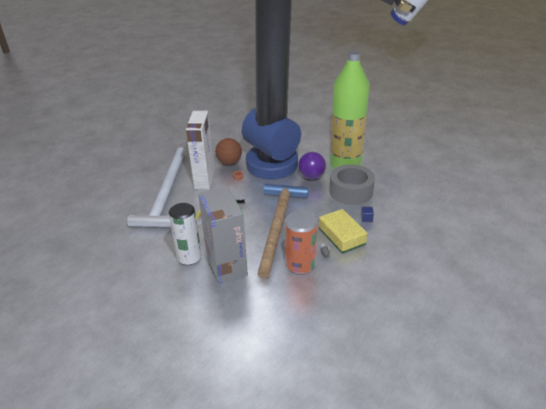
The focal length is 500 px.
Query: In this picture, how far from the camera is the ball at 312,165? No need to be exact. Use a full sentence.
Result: The distance between the camera and the ball at 312,165 comes out to 4 feet.
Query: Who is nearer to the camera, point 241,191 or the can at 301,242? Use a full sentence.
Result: The nearer to the camera, of point 241,191 and the can at 301,242, is the can at 301,242.
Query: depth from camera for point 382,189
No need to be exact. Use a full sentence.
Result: The camera sees point 382,189 at a depth of 4 feet.
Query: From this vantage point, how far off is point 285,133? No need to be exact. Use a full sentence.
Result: By my estimate, point 285,133 is 4 feet from the camera.
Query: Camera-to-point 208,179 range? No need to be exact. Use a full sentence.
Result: The camera is separated from point 208,179 by 4 feet.
